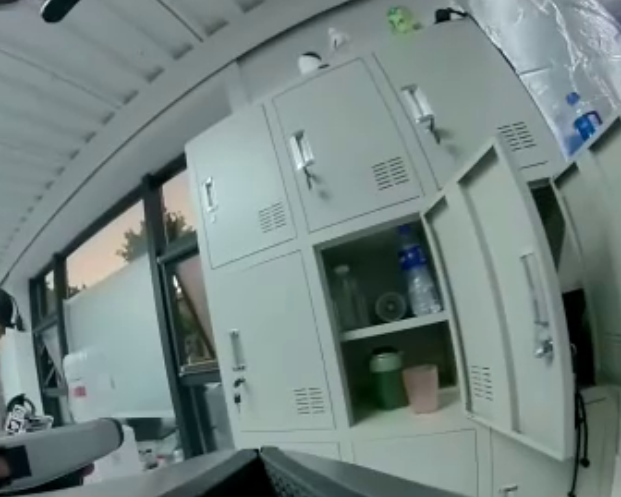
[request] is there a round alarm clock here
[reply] no
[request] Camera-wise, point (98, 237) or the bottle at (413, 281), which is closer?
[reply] the bottle at (413, 281)
